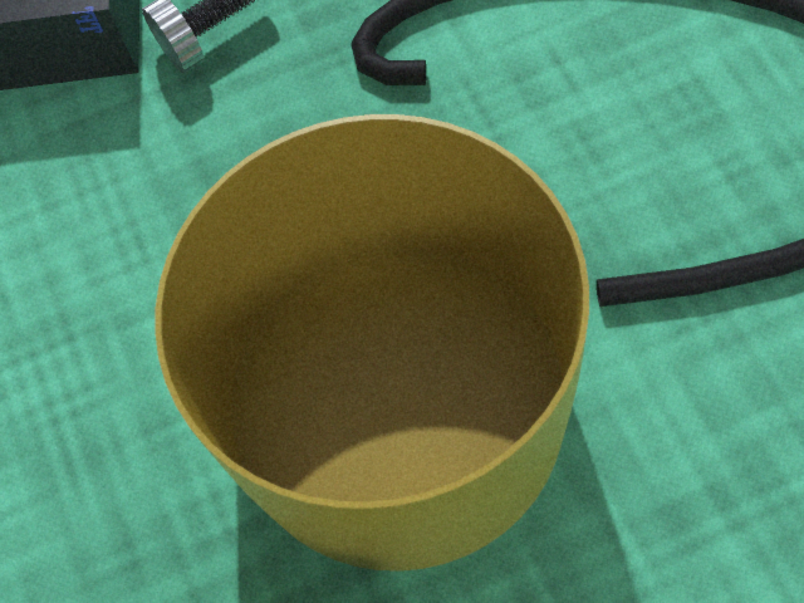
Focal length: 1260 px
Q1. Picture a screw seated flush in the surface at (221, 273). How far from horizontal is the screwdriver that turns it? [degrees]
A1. 3

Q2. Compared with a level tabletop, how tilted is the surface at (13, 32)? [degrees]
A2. 90

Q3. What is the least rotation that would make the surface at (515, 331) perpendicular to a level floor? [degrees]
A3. 90

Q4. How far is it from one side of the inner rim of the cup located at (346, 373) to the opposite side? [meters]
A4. 0.08

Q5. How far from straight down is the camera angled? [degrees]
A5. 27

